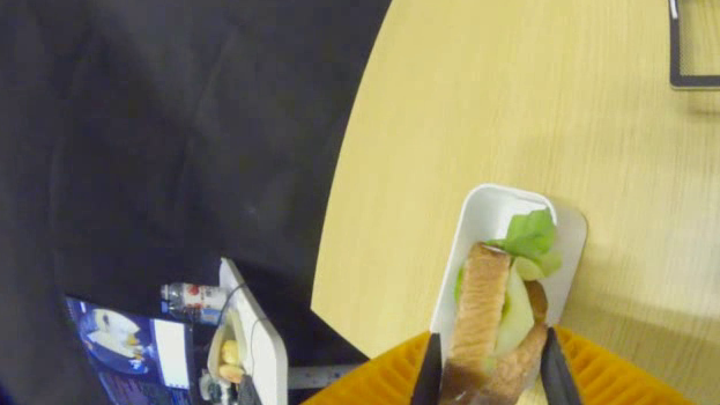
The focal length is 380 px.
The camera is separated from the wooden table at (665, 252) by 16.3 centimetres.
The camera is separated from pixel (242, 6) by 68.6 centimetres.
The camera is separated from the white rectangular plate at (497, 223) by 25.4 centimetres.
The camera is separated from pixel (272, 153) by 88.2 centimetres.
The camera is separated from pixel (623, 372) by 8.7 centimetres.
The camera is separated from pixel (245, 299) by 83.8 centimetres.
